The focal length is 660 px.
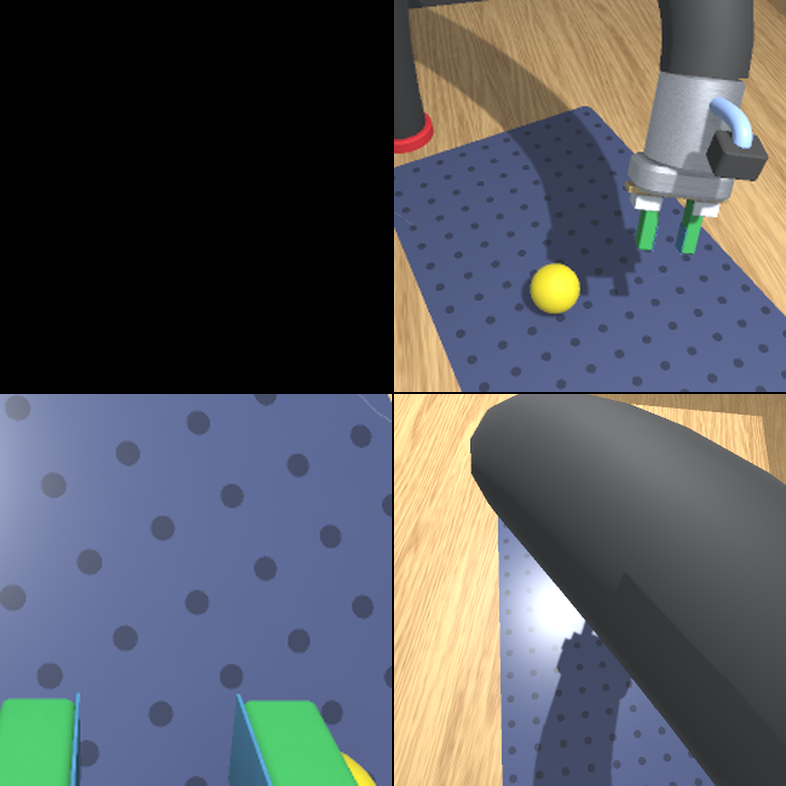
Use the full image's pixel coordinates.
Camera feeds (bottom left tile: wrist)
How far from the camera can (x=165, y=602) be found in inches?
11.31

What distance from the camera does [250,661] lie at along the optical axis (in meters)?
0.299

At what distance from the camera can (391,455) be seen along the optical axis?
1.082 ft

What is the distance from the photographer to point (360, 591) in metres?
0.320

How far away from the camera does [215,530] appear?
0.297 m
